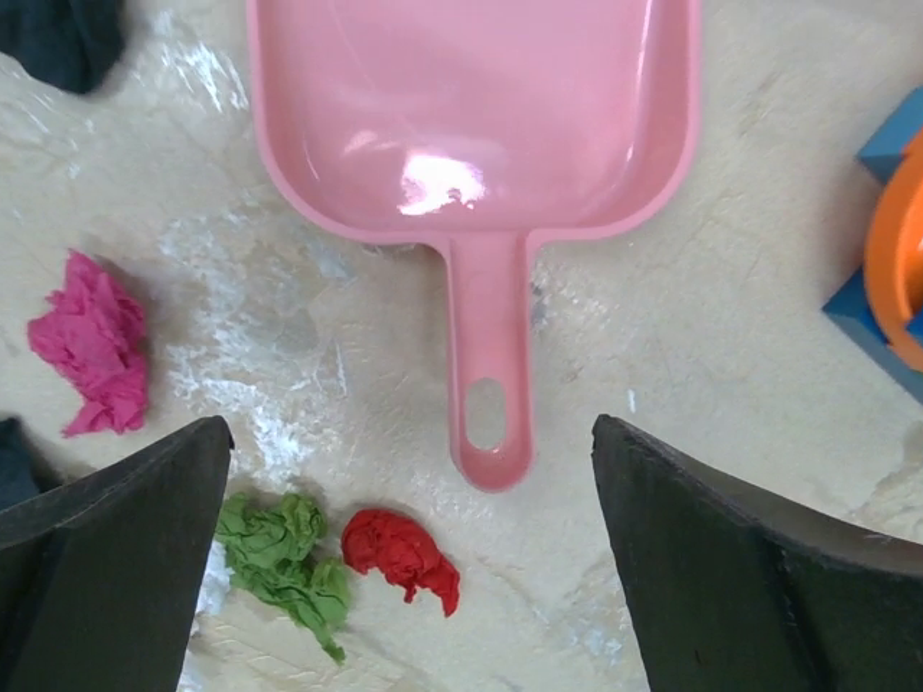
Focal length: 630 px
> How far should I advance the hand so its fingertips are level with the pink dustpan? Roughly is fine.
12 centimeters
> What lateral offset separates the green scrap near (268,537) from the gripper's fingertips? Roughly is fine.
left by 5 centimeters
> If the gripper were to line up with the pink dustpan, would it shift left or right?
right
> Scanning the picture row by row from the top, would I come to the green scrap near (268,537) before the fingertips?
no
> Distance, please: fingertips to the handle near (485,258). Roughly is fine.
8 centimeters
